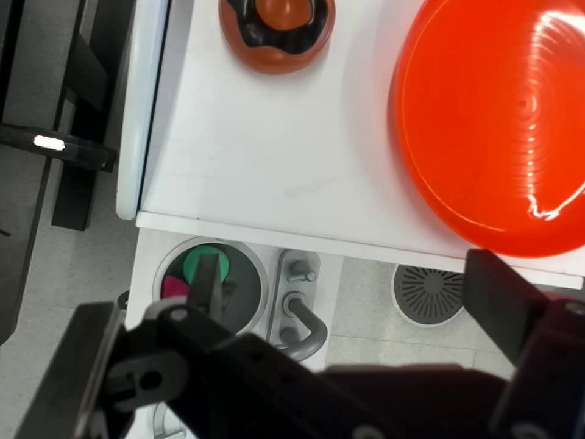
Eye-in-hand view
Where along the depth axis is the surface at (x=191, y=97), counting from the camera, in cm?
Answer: 24.0 centimeters
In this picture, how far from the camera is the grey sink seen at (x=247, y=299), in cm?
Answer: 66.3 centimeters
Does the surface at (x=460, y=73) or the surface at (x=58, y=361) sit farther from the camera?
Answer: The surface at (x=460, y=73)
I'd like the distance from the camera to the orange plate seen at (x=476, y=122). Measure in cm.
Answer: 28.0 centimeters
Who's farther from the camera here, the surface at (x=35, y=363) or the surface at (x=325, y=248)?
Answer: The surface at (x=35, y=363)
